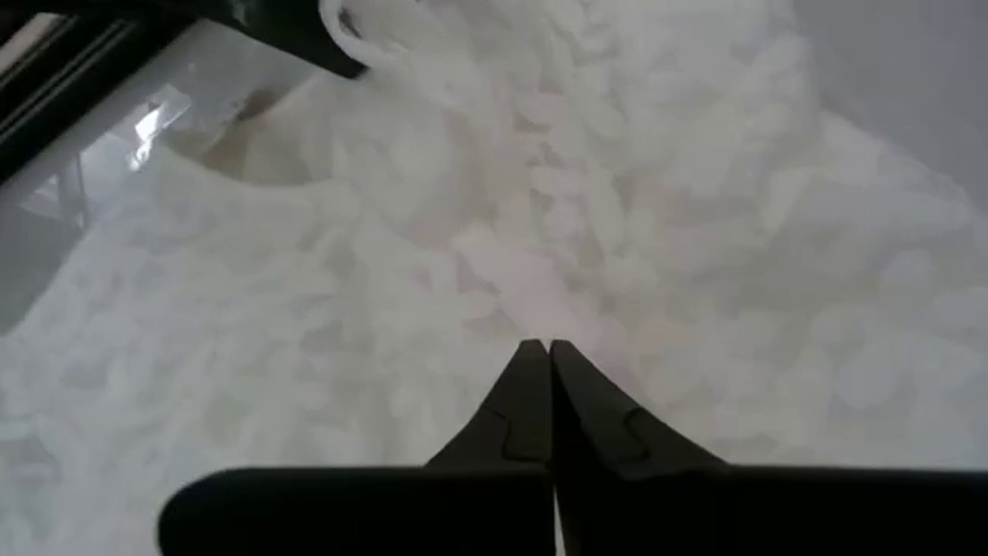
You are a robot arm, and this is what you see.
Move the jaws to point at the garment at 602,190: how far each way (cm)?
Answer:
right: 2.2, up: 2.7
After going 3 cm forward, am I still short of the garment at 602,190? Yes or no?
Answer:
yes
